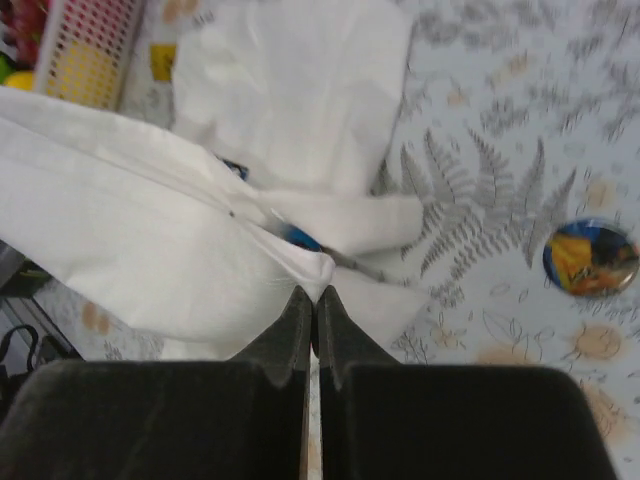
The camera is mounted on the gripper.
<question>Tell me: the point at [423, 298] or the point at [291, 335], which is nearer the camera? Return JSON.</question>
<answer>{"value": "point at [291, 335]"}</answer>
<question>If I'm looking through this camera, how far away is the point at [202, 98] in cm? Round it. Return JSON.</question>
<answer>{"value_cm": 39}</answer>
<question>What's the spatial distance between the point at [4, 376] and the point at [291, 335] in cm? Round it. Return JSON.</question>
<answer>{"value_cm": 56}</answer>
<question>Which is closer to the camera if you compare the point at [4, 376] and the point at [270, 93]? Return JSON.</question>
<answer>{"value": "point at [270, 93]"}</answer>
